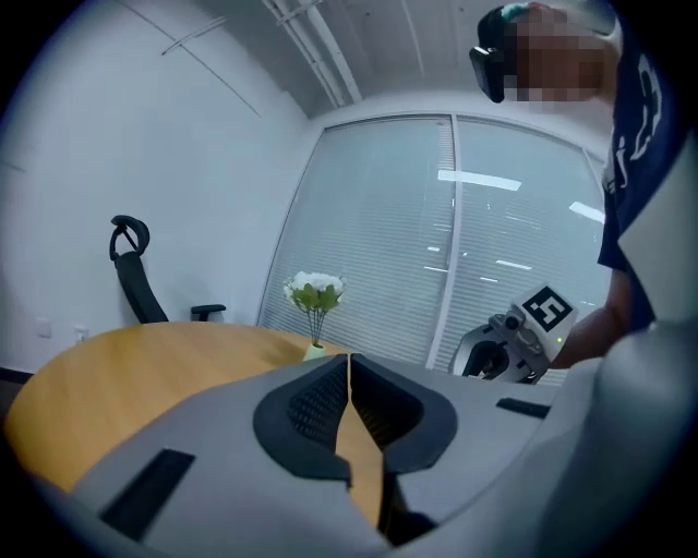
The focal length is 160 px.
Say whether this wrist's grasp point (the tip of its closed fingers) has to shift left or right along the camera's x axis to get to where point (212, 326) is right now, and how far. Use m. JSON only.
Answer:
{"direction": "left", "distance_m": 0.529}

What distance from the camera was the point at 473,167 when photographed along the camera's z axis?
0.691m

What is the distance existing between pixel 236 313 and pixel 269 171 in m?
1.140

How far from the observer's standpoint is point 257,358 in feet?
1.455

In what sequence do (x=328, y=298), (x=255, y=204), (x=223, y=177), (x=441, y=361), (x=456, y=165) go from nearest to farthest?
(x=328, y=298) → (x=441, y=361) → (x=456, y=165) → (x=223, y=177) → (x=255, y=204)

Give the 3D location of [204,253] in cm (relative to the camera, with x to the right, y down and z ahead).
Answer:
(-93.3, -15.3, 87.3)

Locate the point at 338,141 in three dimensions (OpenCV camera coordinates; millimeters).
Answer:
(-72, -1096, 1109)

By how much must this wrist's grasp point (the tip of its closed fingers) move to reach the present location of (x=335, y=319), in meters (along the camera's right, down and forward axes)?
(-0.074, 0.181, 0.763)

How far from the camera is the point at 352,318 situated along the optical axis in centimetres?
83.7

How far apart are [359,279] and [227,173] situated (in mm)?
1135

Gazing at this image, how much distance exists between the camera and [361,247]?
2.888 ft

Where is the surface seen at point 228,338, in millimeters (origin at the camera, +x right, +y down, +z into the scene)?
(-421, 219, 489)

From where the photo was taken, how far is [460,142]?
736 mm

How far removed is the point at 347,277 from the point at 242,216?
88.9cm

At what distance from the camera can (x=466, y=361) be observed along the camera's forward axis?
0.531 feet

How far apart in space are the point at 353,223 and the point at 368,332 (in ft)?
1.981

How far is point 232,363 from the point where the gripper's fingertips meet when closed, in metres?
0.446

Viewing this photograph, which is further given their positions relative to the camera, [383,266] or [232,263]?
[232,263]

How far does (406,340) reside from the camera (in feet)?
2.352

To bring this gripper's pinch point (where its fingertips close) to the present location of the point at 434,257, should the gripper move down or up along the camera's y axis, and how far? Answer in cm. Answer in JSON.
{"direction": "up", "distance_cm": 14.3}

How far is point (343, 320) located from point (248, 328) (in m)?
0.463

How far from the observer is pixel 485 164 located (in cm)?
66.5

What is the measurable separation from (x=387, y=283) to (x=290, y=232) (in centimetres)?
76.2

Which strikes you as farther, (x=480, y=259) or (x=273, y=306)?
(x=273, y=306)

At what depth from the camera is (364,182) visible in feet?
3.098

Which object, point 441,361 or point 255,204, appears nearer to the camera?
point 441,361

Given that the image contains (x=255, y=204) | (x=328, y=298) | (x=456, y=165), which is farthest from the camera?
(x=255, y=204)
